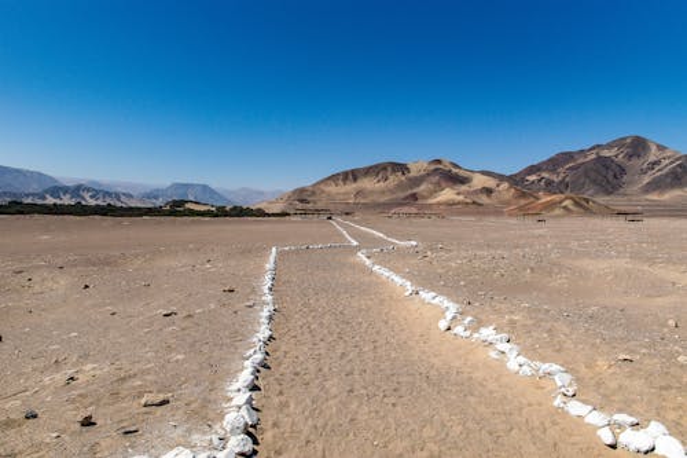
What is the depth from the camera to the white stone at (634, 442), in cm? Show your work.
Edges: (618, 437), (654, 443)
Real span parallel to the image plane ~ 40.5 cm
Span in pixels = sqrt((654 - 618)**2 + (443 - 437)**2) = 36 px
Focal length ~ 460 px
Depth = focal length * real span / span in pixels = 460 * 40.5 / 36 = 517.5 cm
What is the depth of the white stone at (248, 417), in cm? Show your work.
Edges: (243, 405), (256, 424)
Real span parallel to the image plane ~ 28.4 cm
Span in pixels = sqrt((256 - 243)**2 + (424 - 405)**2) = 23 px
Depth = focal length * real span / span in pixels = 460 * 28.4 / 23 = 568.0 cm
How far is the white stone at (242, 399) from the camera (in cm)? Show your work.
Edges: (230, 402), (252, 398)
Real span parallel to the image plane ~ 28.5 cm
Span in pixels = sqrt((252 - 230)**2 + (402 - 398)**2) = 22 px
Depth = focal length * real span / span in pixels = 460 * 28.5 / 22 = 595.9 cm
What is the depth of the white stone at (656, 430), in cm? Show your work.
Edges: (651, 421), (668, 435)
Real span parallel to the image plane ~ 25.0 cm
Span in pixels = sqrt((668 - 651)**2 + (435 - 421)**2) = 22 px
Depth = focal length * real span / span in pixels = 460 * 25.0 / 22 = 522.7 cm
